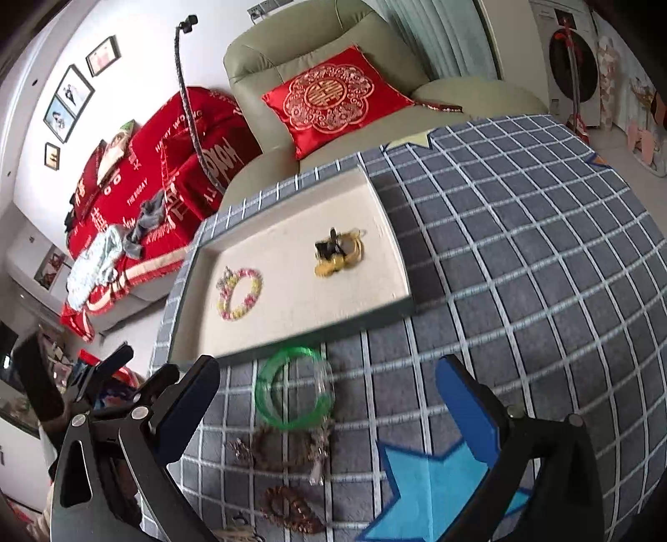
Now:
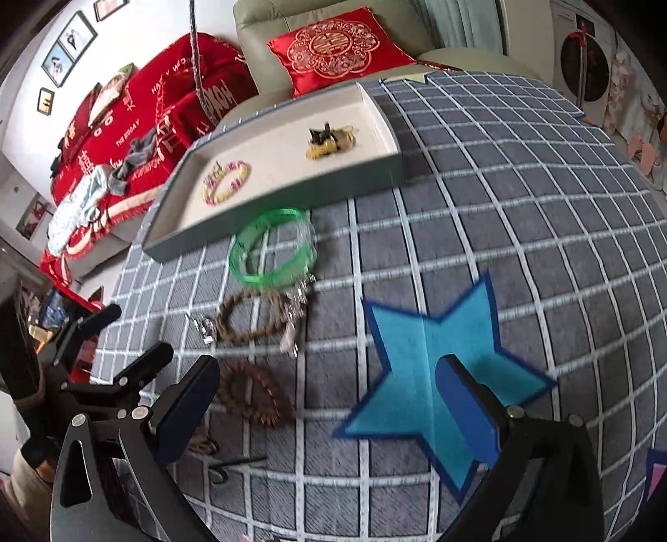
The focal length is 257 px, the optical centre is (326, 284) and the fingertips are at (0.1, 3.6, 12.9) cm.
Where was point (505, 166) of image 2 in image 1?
[519, 271]
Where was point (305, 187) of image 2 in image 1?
[320, 332]
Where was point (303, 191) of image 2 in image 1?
[317, 335]
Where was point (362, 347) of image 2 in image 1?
[377, 480]
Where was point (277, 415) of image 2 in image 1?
[310, 526]
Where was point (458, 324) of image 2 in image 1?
[457, 464]
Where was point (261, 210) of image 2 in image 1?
[279, 347]
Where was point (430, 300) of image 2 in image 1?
[435, 441]
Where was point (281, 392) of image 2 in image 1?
[312, 513]
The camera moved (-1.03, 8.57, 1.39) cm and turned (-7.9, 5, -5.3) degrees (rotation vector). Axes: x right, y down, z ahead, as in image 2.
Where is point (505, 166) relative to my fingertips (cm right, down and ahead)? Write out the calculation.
Same point in image 1: (519, 271)
Lens distortion: too large to triangulate
Estimated depth ≈ 17.5 cm
Right of the camera ≈ 16.4 cm
Down from the camera ≈ -10.9 cm
From the fingertips = (right, down, depth) − fingertips = (16.4, -10.9, 17.5) − (0.1, 3.6, 12.9) = (16.3, -14.5, 4.6) cm
Between the fingers? no
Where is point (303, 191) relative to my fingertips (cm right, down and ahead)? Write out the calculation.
Same point in image 1: (317, 335)
Lens distortion: small
Without the rotation = (317, 335) rotated by (7.9, -5, 5.3) degrees = (292, 297)
Shift in y = 297 − 191 = 106 px
Pixels from centre = 297 − 284 = 13 px
Depth = (focal length × move down − pixels from centre × move ahead) / shift = (257 × 8.57 − 13 × 1.39) / 106 = (2202.49 − 18.07) / 106 = 2184.42 / 106 = 20.6 cm
Right of the camera ≈ -1.9 cm
Down from the camera ≈ -7.9 cm
From the fingertips = (right, down, depth) − fingertips = (-1.9, -7.9, 20.6) − (0.1, 3.6, 12.9) = (-2.0, -11.5, 7.7) cm
Between the fingers? no
